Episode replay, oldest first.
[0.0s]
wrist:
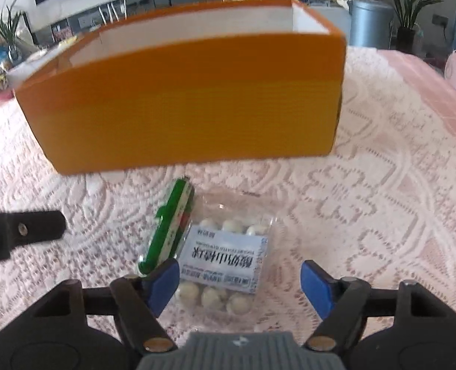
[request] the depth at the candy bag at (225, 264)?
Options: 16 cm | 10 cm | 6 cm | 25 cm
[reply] 16 cm
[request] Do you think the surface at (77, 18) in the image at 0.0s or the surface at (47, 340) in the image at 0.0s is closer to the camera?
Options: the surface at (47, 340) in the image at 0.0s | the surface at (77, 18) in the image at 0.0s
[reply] the surface at (47, 340) in the image at 0.0s
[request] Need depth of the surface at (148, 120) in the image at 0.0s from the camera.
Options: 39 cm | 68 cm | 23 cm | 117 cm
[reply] 23 cm
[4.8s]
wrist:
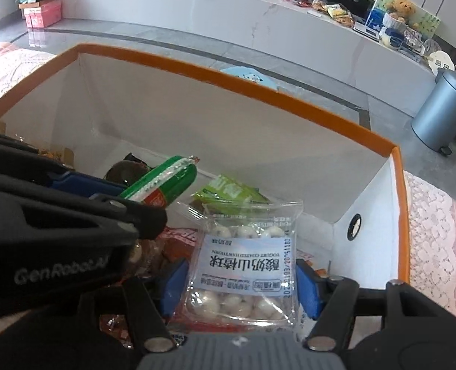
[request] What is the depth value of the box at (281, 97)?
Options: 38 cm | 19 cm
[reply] 19 cm
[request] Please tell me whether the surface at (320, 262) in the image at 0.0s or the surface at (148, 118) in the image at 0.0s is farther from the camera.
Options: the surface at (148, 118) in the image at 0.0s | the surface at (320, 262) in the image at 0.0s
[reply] the surface at (148, 118) in the image at 0.0s
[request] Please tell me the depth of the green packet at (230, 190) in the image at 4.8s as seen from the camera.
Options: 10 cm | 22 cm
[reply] 22 cm
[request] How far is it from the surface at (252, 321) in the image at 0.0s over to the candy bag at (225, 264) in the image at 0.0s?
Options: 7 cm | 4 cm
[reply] 4 cm
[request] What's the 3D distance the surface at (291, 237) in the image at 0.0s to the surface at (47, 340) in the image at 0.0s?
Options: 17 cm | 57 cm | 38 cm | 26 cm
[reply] 17 cm
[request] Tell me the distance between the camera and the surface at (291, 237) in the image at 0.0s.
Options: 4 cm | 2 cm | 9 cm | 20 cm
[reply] 20 cm
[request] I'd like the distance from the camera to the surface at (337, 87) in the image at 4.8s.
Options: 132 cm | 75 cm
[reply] 132 cm
